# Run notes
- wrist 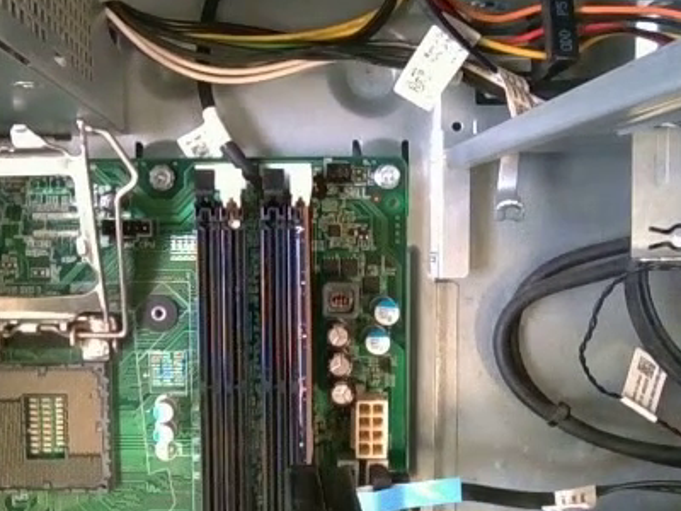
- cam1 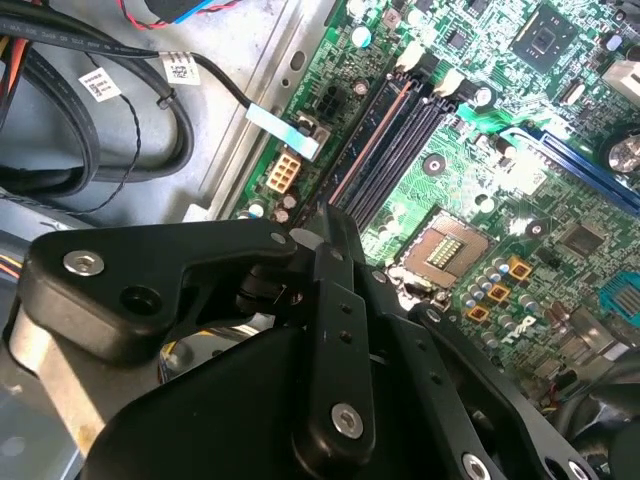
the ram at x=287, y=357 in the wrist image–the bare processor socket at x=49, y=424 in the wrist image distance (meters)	0.081
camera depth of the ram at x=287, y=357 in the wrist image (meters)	0.210
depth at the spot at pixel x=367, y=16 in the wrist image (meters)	0.213
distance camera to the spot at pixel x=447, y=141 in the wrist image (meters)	0.225
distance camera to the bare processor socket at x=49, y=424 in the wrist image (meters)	0.208
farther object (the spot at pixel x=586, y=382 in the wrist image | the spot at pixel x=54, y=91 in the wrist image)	spot at pixel x=586, y=382 in the wrist image
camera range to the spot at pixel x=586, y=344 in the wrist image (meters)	0.240
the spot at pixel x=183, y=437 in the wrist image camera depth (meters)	0.215
